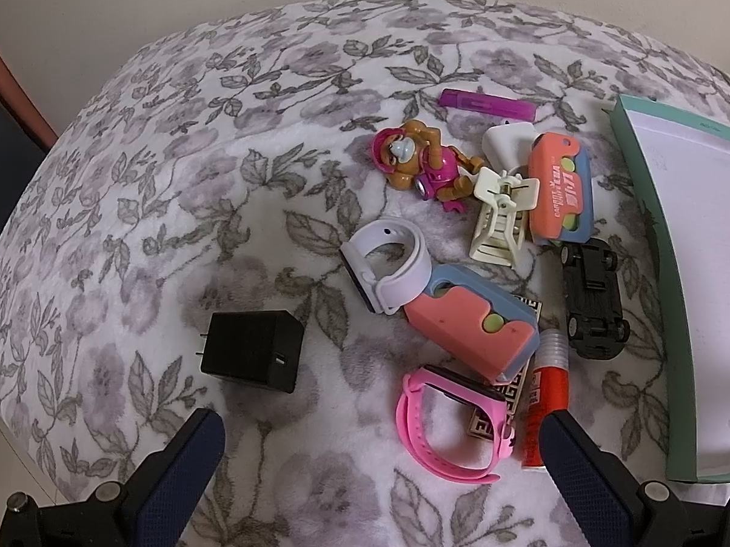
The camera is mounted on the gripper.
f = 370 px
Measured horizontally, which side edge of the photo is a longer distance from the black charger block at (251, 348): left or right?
right
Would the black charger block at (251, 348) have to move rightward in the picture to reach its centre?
yes
